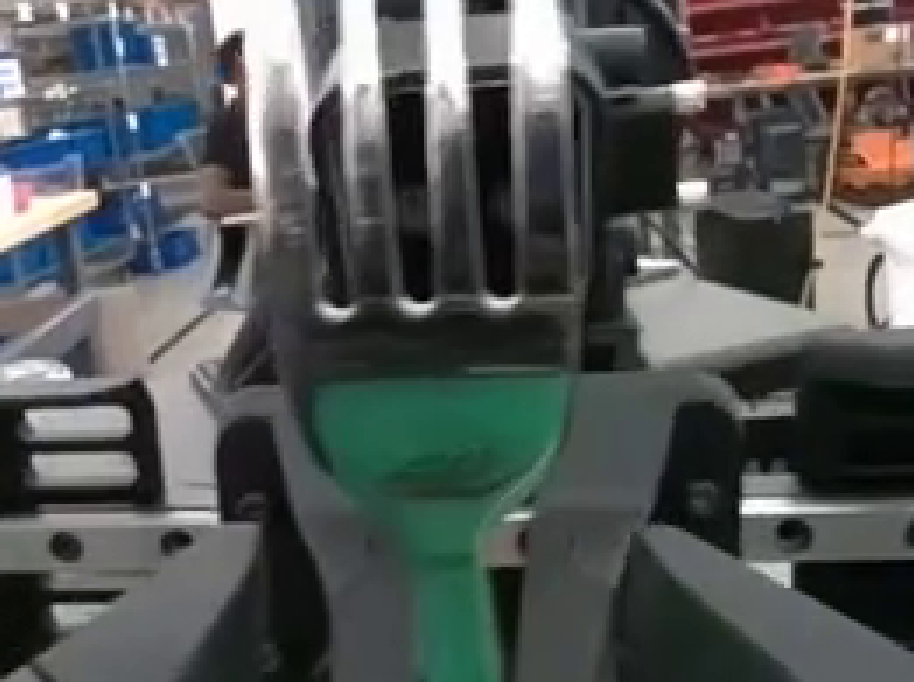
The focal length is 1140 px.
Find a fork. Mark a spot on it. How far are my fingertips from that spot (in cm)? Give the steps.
Where the fingertips would meet: pixel (432, 574), depth: about 10.9 cm
Fork: pixel (428, 375), depth: about 10.6 cm
Forward = object depth - fingertip depth = 10.6 - 10.9 = -0.3 cm
Right of the fingertips: about -0.1 cm
Down from the fingertips: about -1.9 cm
Distance = sqrt(forward^2 + right^2 + down^2) = sqrt((-0.3)^2 + (-0.1)^2 + (-1.9)^2) = 1.9 cm
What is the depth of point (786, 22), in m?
5.288
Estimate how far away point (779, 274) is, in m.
3.486
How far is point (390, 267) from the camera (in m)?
0.104
